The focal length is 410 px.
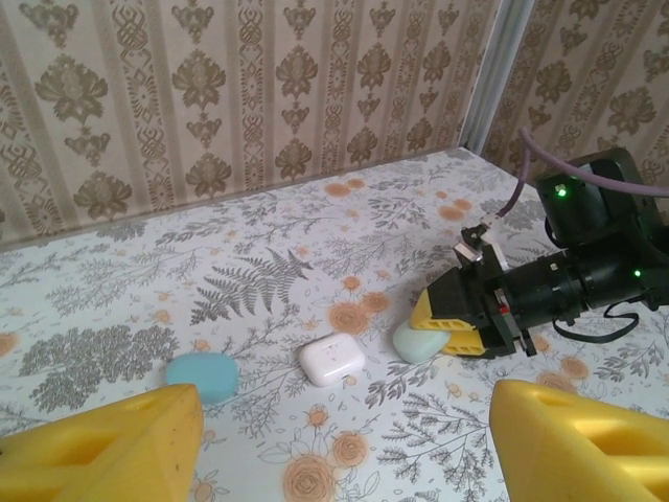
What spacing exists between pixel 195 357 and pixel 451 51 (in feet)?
2.19

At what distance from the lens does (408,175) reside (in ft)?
2.36

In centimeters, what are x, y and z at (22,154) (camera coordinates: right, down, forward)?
(-35.8, -11.0, 45.7)

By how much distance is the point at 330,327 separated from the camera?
43.2 cm

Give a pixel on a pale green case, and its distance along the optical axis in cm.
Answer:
(419,340), 39.2 cm

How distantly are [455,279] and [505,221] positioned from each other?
309 mm

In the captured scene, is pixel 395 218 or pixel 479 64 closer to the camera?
pixel 395 218

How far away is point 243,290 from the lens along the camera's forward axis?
460 mm

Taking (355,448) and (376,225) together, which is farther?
(376,225)

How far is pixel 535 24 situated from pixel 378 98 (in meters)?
0.32

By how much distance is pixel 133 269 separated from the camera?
466 mm

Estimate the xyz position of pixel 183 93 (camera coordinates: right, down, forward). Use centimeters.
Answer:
(-19.7, -20.1, 51.6)

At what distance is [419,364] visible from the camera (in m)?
0.41

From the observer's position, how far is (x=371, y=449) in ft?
1.10

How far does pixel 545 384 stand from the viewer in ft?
1.33

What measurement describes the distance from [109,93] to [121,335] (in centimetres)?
28.2

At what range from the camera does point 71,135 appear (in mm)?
473
